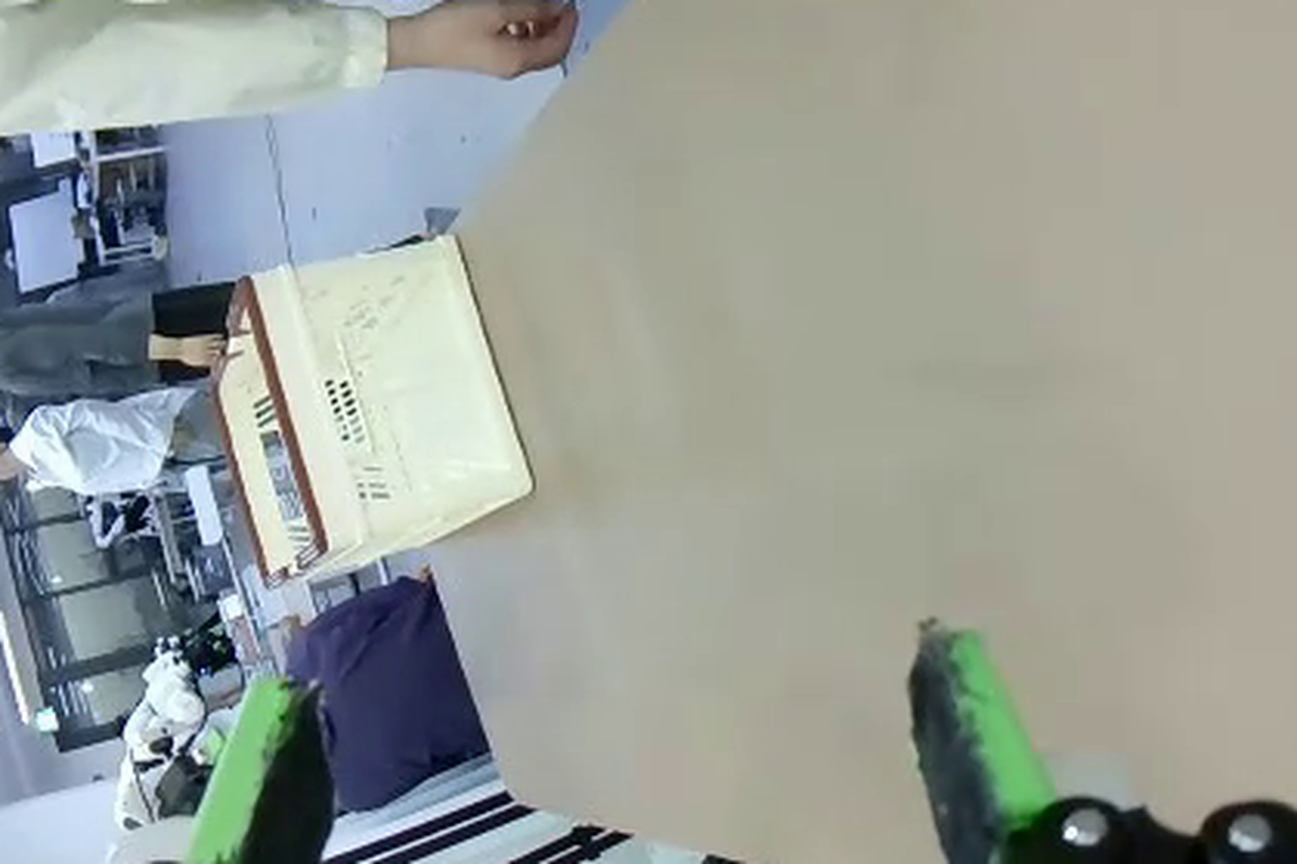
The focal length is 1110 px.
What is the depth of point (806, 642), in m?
0.684
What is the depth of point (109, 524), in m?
6.724
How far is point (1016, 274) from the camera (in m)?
0.480
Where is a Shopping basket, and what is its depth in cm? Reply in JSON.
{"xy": [373, 407], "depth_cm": 96.0}
